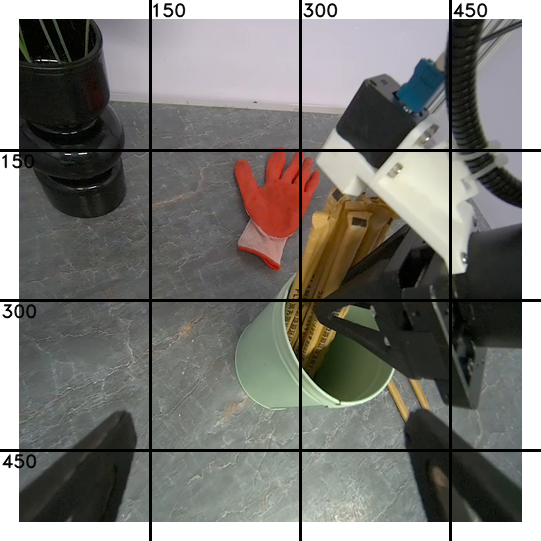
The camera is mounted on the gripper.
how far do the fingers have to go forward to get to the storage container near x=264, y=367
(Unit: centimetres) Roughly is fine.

Approx. 12 centimeters.

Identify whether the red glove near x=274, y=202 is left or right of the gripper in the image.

Right.

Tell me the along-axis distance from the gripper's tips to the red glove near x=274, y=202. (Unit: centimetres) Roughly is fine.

Approx. 38 centimeters.

